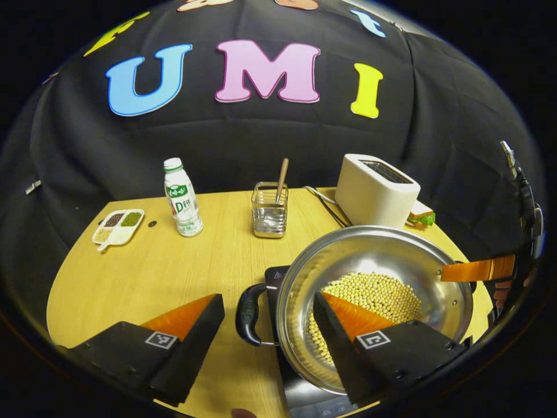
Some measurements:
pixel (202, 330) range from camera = 8.6 centimetres
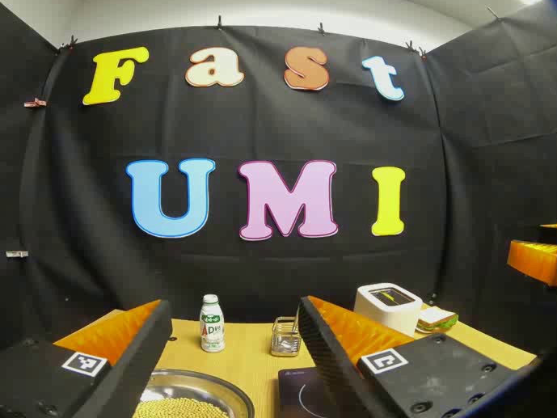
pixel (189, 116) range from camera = 86.4 centimetres
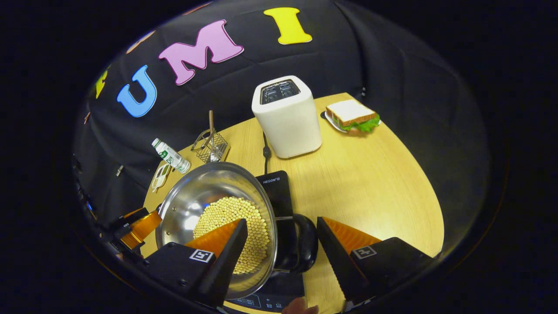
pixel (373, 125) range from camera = 30.1 centimetres
